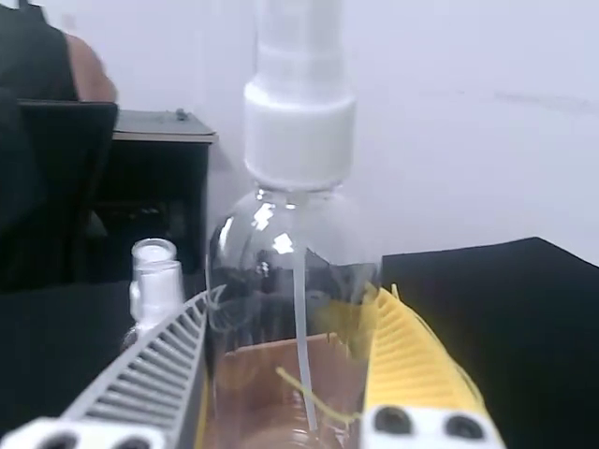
farther from viewpoint the spot at (392, 321) vs the spot at (232, 148) ... the spot at (232, 148)
Euclidean distance the spot at (232, 148) to the spot at (200, 204) ... 28.4 cm
measured depth of the spot at (424, 97) ... 103.5 cm
the spot at (200, 204) distance from lens ... 187.0 cm
